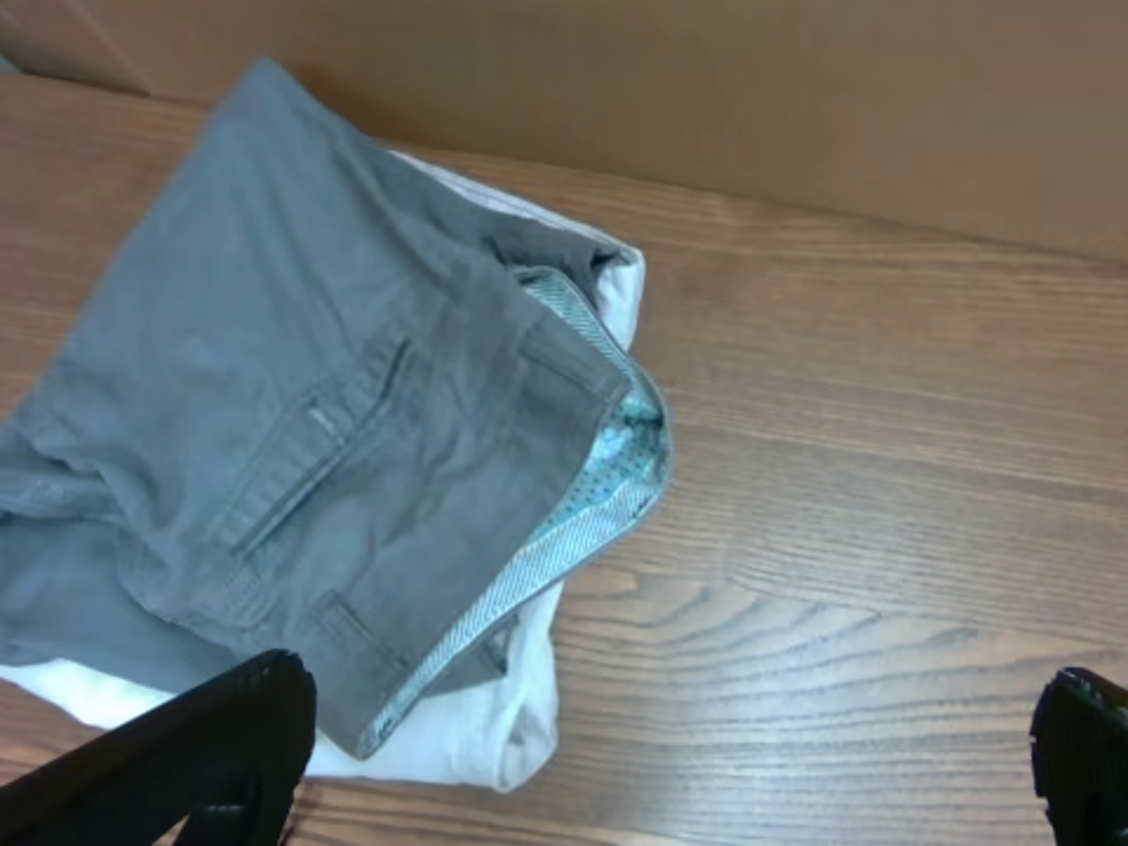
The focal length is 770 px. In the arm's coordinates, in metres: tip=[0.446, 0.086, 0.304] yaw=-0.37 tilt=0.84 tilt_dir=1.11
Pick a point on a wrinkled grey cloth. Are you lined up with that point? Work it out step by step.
Wrinkled grey cloth: pixel (330, 442)
Where the gripper would land, going straight down: (613, 722)
Offset right in the picture ~ -0.129 m
Offset up in the picture ~ 0.111 m
Picture right, in the arm's axes = (cos(yaw), sin(yaw)) = (cos(-0.37), sin(-0.37)) = (0.932, -0.362)
Picture up, in the arm's axes = (-sin(yaw), cos(yaw)) = (0.362, 0.932)
Move = offset right * picture right + offset up * picture up = -0.129 * (0.932, -0.362) + 0.111 * (0.362, 0.932) = (-0.080, 0.150) m
Goal = tip + move = (0.446, 0.086) + (-0.080, 0.150) = (0.366, 0.236) m
Length of the move = sqrt((-0.080)**2 + 0.150**2) = 0.170 m
Lined up (within 0.02 m)? 0.170 >= 0.02, so no
